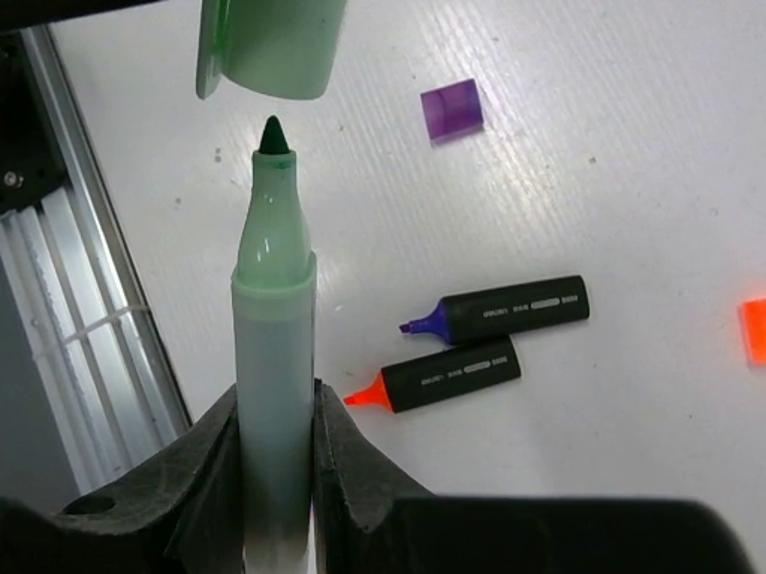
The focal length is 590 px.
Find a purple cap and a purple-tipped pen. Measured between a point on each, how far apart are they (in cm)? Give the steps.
Purple cap: pixel (452, 111), depth: about 32.4 cm
Purple-tipped pen: pixel (500, 310), depth: about 31.4 cm
Offset in the image plane: about 11.3 cm
Depth offset = 32.4 - 31.4 = 1.0 cm
Distance = sqrt(offset in the image plane^2 + depth offset^2) = sqrt(11.3^2 + 1.0^2) = 11.3 cm
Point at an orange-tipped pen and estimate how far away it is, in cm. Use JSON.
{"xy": [448, 375], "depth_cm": 32.3}
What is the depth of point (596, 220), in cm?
31.2
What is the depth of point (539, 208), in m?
0.321
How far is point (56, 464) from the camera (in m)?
0.423
